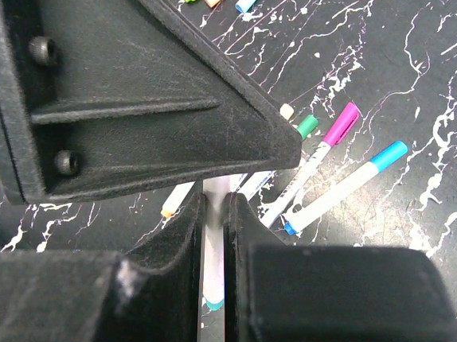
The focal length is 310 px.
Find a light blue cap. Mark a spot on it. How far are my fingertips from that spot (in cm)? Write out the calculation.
Where the fingertips would meet: at (219, 198), depth ~ 14.9 cm
Light blue cap: at (397, 149), depth ~ 25.9 cm
Forward = object depth - fingertip depth = 25.9 - 14.9 = 11.0 cm
Right of the fingertips ~ 14.2 cm
Down from the fingertips ~ -2.8 cm
Total distance = sqrt(forward**2 + right**2 + down**2) = sqrt(11.0**2 + 14.2**2 + (-2.8)**2) = 18.2 cm
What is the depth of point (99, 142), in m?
0.095
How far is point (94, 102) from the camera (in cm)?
9.0
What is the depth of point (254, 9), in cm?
31.5
